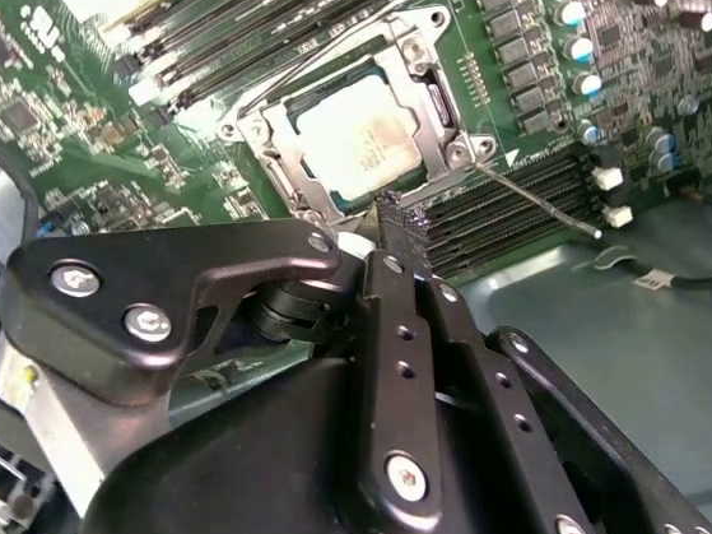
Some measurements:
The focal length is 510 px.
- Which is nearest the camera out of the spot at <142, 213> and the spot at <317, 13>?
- Of the spot at <142, 213> and the spot at <317, 13>, the lower depth value goes to the spot at <317, 13>.
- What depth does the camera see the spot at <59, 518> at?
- The spot at <59, 518> is at a depth of 0.256 m.
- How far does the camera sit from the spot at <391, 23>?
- Relative to the camera, the spot at <391, 23> sits at a depth of 0.189 m.
